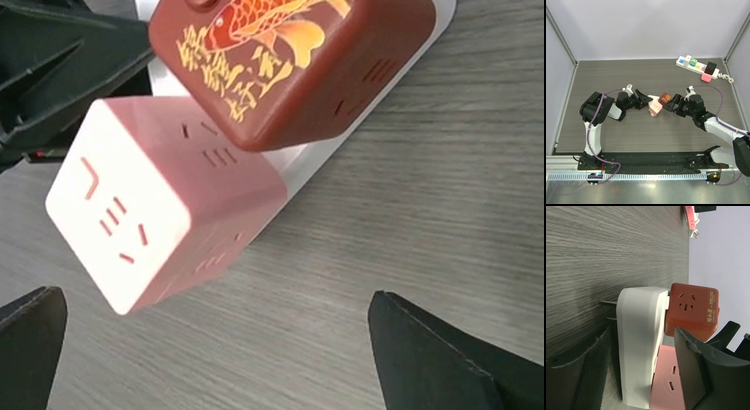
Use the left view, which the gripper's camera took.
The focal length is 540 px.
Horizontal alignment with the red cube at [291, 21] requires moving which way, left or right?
right
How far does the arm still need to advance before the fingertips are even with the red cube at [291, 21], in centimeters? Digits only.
4.4
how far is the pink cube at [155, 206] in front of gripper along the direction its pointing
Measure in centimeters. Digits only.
3.8
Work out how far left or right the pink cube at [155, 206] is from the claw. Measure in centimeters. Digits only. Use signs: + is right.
-2.0
